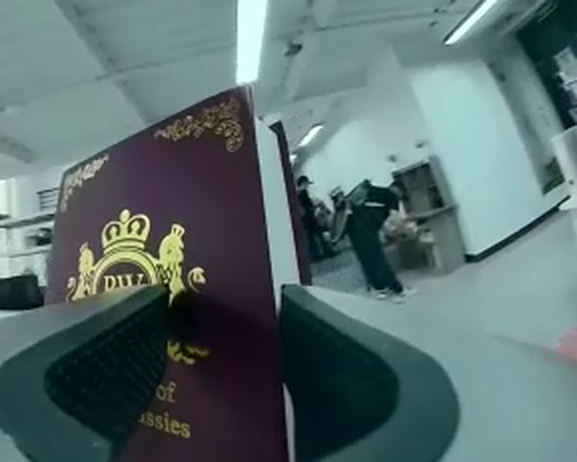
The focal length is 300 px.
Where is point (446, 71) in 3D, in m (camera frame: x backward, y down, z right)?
(-3.478, -1.908, 2.147)

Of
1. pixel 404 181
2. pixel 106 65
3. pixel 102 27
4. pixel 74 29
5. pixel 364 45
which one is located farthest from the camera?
pixel 404 181

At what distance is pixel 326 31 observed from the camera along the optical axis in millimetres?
2662

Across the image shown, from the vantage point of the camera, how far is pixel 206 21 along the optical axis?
2.05m

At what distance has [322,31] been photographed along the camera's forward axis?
2474 mm

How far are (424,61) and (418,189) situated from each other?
1.63 meters

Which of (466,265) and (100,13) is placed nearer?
(100,13)

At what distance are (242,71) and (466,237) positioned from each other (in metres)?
3.08

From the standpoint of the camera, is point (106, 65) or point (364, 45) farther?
point (364, 45)

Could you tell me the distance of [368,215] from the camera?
315.9 centimetres

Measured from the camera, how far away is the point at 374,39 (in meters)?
3.26

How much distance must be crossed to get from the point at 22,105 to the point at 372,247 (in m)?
3.73

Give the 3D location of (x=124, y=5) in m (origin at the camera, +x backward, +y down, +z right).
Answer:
(-1.531, -1.564, -1.133)

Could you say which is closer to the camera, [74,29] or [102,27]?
[74,29]

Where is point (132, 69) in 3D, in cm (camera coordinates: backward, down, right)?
(-220.9, -141.5, -138.8)

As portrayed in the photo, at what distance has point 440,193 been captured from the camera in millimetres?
3566

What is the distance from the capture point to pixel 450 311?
258.1 centimetres

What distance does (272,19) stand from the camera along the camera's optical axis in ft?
7.56

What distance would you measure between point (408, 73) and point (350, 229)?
2.05 metres

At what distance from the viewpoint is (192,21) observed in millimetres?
1986

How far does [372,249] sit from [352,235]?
0.25 metres

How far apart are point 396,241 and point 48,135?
4808 millimetres

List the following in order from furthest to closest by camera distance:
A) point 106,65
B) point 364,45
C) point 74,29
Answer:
point 364,45
point 106,65
point 74,29
